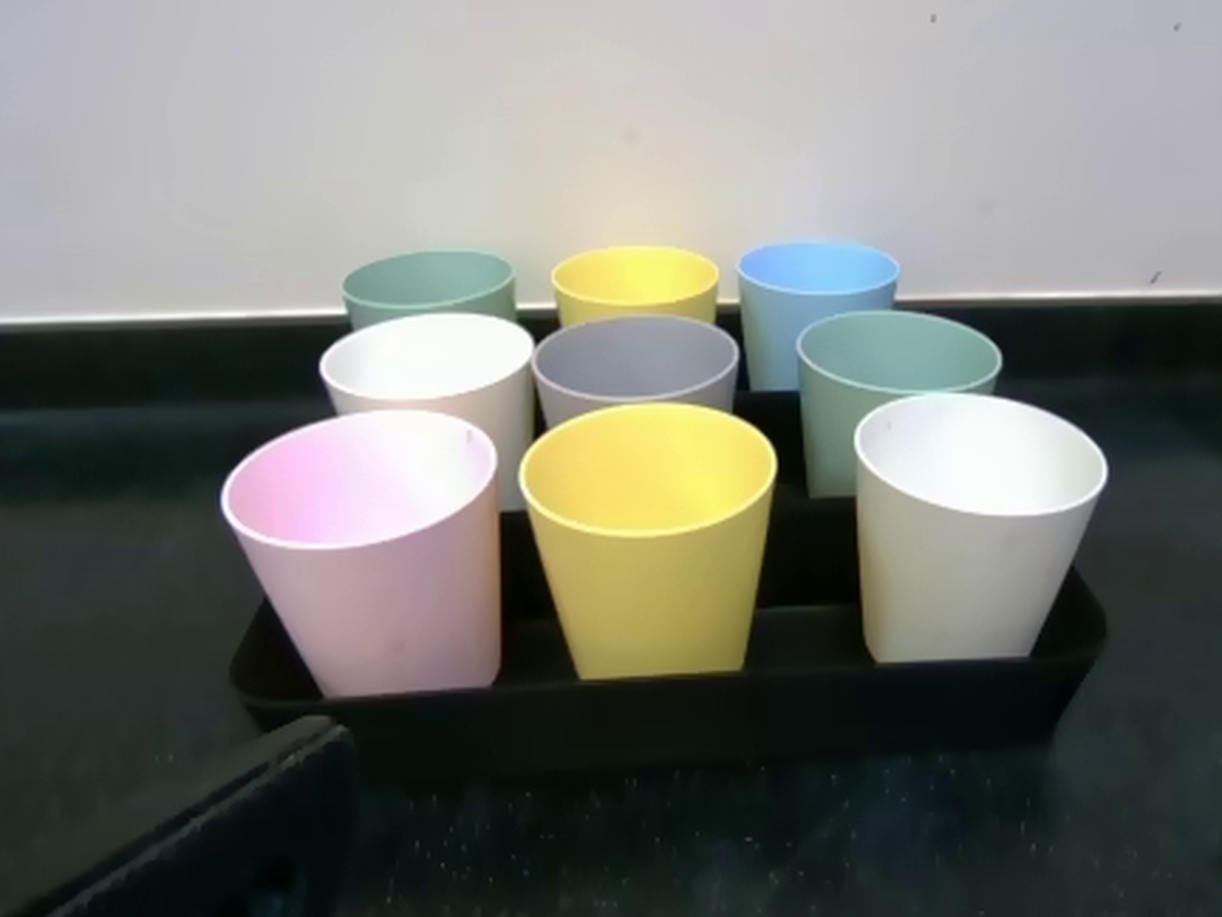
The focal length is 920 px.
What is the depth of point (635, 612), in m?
0.250
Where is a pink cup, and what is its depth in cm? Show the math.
Location: (360, 496)
Opposite edges: (357, 414), (364, 695)
Span in pixels = √((364 − 357)² + (695 − 414)²) = 281 px
Actual span ≈ 8.7 cm
Depth = focal length × actual span / span in pixels = 920 × 8.7 / 281 = 28.5 cm
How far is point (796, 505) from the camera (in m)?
0.330
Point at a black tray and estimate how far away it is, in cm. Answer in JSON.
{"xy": [813, 703], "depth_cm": 27.1}
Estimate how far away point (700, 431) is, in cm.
29.1
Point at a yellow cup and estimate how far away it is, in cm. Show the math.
Location: (649, 471)
Opposite edges: (644, 407), (662, 672)
Span in pixels = √((662 − 644)² + (672 − 407)²) = 266 px
Actual span ≈ 8.4 cm
Depth = focal length × actual span / span in pixels = 920 × 8.4 / 266 = 29.1 cm
